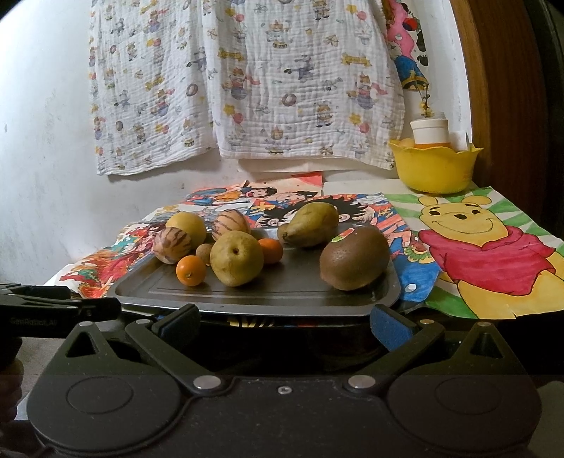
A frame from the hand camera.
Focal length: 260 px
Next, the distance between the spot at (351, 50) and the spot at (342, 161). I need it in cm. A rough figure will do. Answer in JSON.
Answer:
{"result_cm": 28}
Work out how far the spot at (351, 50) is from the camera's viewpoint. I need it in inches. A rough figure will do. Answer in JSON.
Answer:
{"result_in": 19}
